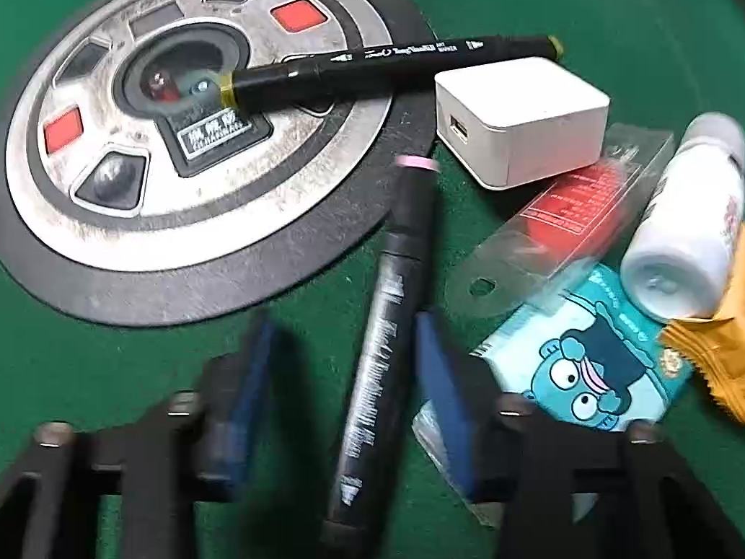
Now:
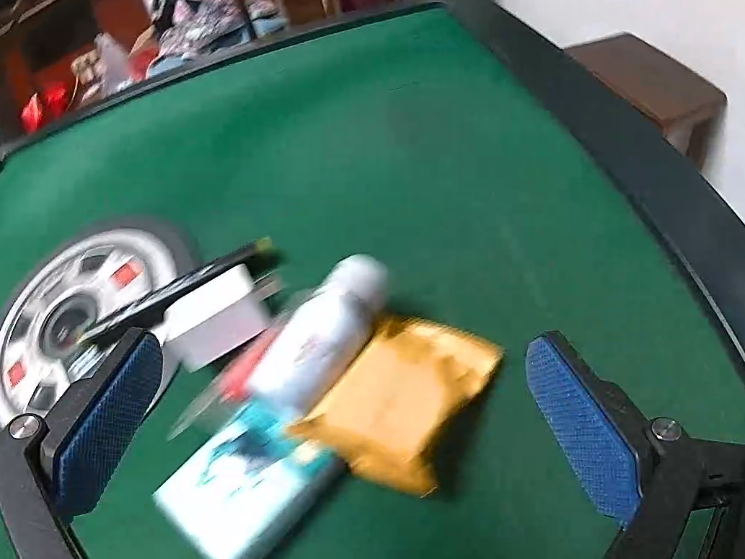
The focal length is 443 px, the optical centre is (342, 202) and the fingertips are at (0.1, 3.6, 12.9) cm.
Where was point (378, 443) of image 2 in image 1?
out of view
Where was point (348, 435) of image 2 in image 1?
out of view
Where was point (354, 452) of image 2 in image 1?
[728, 374]
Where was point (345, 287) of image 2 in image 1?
[726, 148]
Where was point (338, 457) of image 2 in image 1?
[695, 378]
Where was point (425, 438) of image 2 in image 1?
out of view
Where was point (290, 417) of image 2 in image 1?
[682, 309]
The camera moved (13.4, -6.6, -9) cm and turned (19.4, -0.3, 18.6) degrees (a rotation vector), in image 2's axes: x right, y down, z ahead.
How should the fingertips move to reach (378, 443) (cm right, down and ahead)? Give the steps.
Same point in image 1: out of view, so can't triangulate
Estimated depth ≈ 16.2 cm
Right of the camera ≈ 1.5 cm
Down from the camera ≈ 9.9 cm
Offset = (right, down, depth) - fingertips = (1.5, 9.9, 16.2) - (0.1, 3.6, 12.9) = (1.4, 6.3, 3.3) cm
Would closing now pinch that exact spot? no
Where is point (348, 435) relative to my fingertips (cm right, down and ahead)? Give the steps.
Same point in image 1: out of view, so can't triangulate
Estimated depth ≈ 16.6 cm
Right of the camera ≈ 0.2 cm
Down from the camera ≈ 9.7 cm
Offset = (right, down, depth) - fingertips = (0.2, 9.7, 16.6) - (0.1, 3.6, 12.9) = (0.1, 6.1, 3.7) cm
Would closing now pinch that exact spot? no
